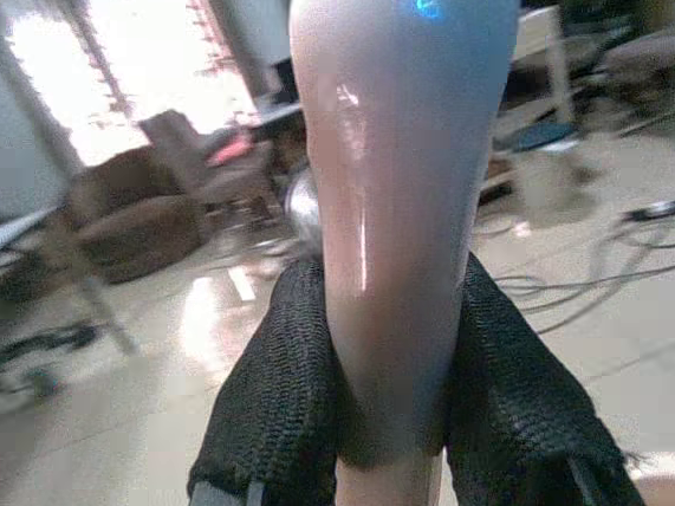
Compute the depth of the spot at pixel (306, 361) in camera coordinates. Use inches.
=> 2.5 in
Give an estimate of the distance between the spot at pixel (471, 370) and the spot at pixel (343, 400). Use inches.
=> 0.7 in
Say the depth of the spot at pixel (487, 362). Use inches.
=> 2.5 in
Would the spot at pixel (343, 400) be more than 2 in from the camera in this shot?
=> yes
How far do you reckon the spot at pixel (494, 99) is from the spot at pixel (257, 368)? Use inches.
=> 1.8 in
